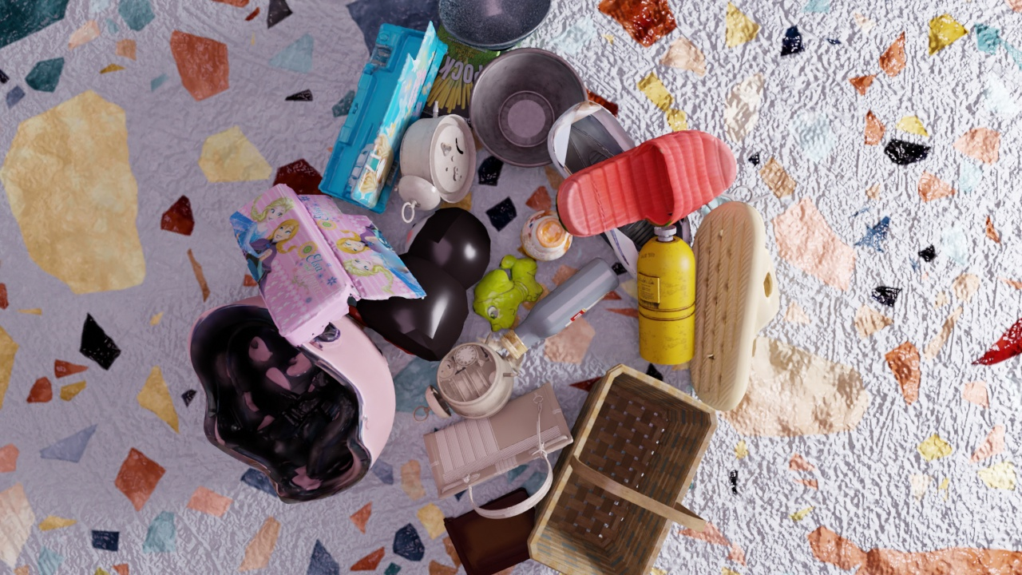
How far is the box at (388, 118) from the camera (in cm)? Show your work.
Opposite edges: (429, 23), (357, 206)
True span across the line of sight ≈ 23.7 cm
Span in the image = sqrt((429 - 357)^2 + (206 - 23)^2) = 197 px
Focal length ≈ 730 px
Depth = focal length * true span / span in the image = 730 * 23.7 / 197 = 87.8 cm
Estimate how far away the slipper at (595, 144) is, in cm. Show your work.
Opposite edges: (593, 101), (688, 242)
True span across the line of sight ≈ 21.2 cm
Span in the image = sqrt((688 - 593)^2 + (242 - 101)^2) = 170 px
Depth = focal length * true span / span in the image = 730 * 21.2 / 170 = 91.0 cm
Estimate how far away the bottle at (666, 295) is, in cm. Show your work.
Opposite edges: (666, 226), (666, 365)
True span across the line of sight ≈ 17.1 cm
Span in the image = 365 - 226 = 139 px
Depth = focal length * true span / span in the image = 730 * 17.1 / 139 = 89.8 cm
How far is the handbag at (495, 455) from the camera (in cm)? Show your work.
Opposite edges: (437, 489), (570, 432)
True span across the line of sight ≈ 16.8 cm
Span in the image = sqrt((570 - 437)^2 + (489 - 432)^2) = 145 px
Depth = focal length * true span / span in the image = 730 * 16.8 / 145 = 84.6 cm
